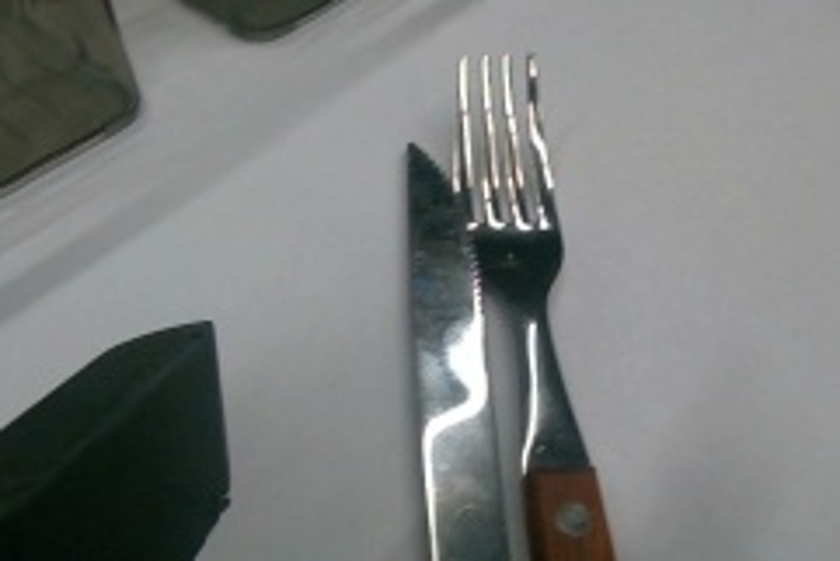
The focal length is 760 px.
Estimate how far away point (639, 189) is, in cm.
19.4
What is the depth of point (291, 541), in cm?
13.1
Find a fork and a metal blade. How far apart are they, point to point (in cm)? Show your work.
Fork: pixel (503, 162), depth ≈ 19.6 cm
Metal blade: pixel (454, 423), depth ≈ 14.3 cm
Offset across the image ≈ 6.0 cm
Depth offset = 19.6 - 14.3 = 5.3 cm
Distance = √(offset across the image² + depth offset²) = √(6.0² + 5.3²) = 8.0 cm
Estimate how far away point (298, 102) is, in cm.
20.1
